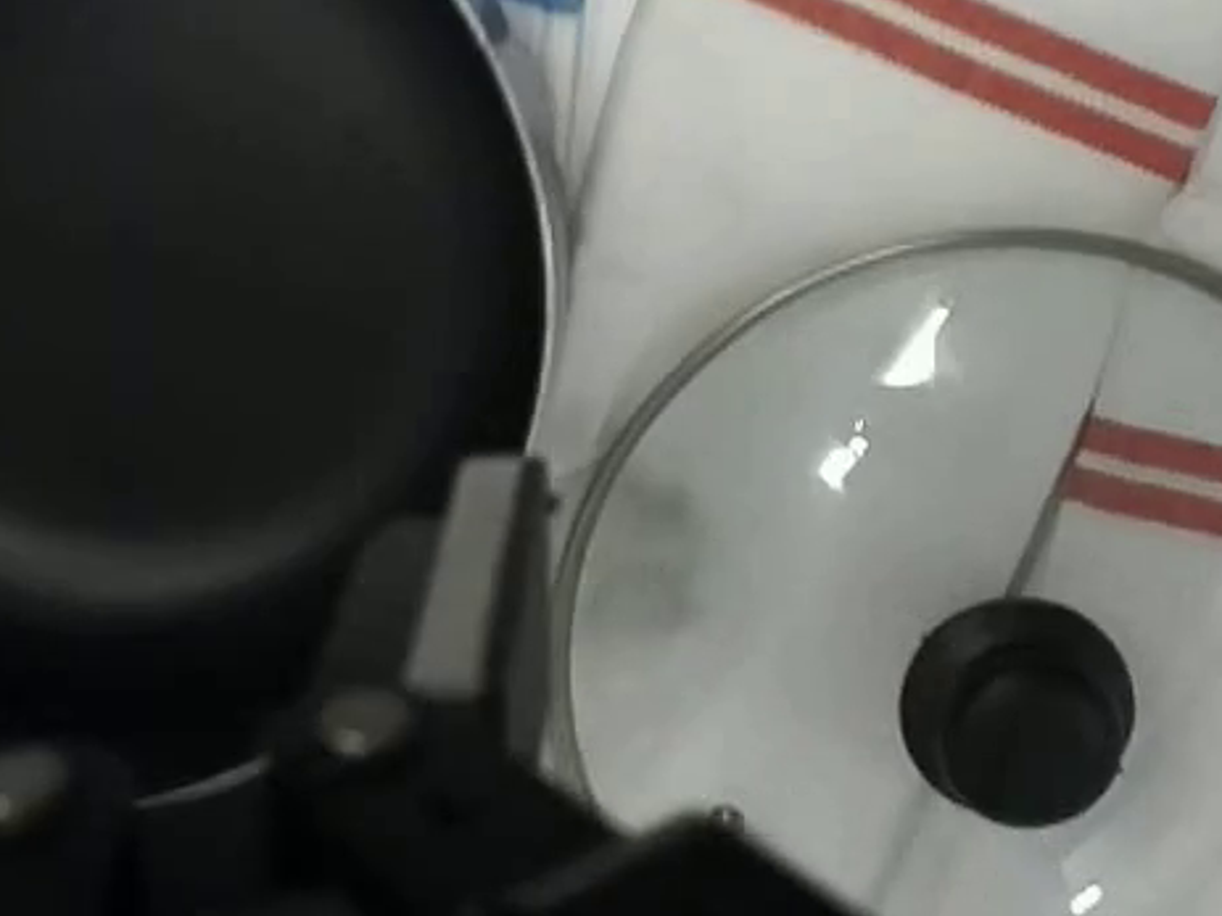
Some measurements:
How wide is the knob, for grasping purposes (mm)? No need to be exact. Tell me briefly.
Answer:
Probably around 60 millimeters.
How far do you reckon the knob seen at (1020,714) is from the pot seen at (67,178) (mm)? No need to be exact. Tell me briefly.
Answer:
276 millimeters
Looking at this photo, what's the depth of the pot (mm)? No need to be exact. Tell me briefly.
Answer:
Roughly 498 millimeters.
